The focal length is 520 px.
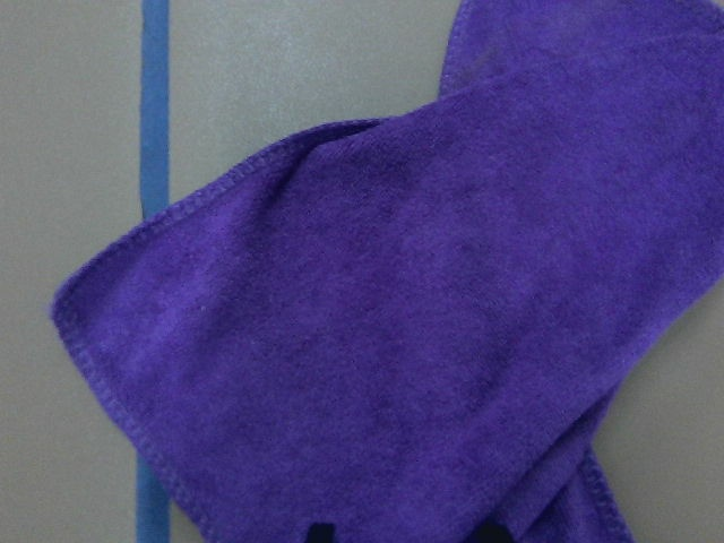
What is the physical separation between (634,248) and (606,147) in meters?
0.036

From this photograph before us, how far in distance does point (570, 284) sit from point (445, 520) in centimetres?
8.3

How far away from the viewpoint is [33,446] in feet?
0.523

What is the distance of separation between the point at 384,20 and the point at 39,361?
6.64 inches

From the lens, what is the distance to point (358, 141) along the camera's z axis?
0.175 meters

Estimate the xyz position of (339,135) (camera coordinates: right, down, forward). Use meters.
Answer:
(-0.008, -0.046, 0.179)

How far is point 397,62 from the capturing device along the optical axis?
194mm

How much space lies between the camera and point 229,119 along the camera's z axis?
18.6 cm

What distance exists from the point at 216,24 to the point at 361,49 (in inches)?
2.15

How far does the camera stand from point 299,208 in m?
0.176

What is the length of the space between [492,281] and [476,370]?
0.029 metres

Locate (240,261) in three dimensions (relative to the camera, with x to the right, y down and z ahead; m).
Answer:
(-0.039, -0.003, 0.168)

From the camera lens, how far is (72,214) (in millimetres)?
176

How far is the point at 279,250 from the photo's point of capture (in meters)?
0.173

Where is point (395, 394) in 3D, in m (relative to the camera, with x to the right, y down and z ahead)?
(0.010, 0.039, 0.165)

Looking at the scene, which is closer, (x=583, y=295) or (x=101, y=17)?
(x=583, y=295)

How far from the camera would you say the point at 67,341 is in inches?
6.37

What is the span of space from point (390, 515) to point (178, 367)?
0.257 feet

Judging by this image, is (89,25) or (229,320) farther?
(89,25)

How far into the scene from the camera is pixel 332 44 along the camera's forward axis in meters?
0.195

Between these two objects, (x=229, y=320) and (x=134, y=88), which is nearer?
(x=229, y=320)
